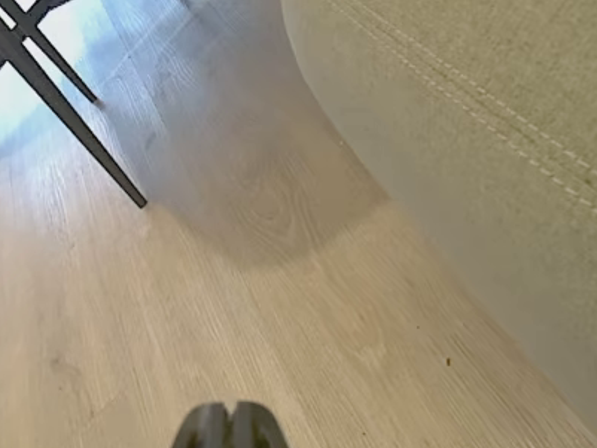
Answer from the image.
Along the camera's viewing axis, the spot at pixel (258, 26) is forty-eight inches out.
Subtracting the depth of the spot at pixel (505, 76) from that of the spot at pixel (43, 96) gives thirty inches.
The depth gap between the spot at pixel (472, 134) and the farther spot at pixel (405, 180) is four inches.
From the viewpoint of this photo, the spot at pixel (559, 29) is ten inches away.
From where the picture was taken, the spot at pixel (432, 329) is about twenty-five inches away.
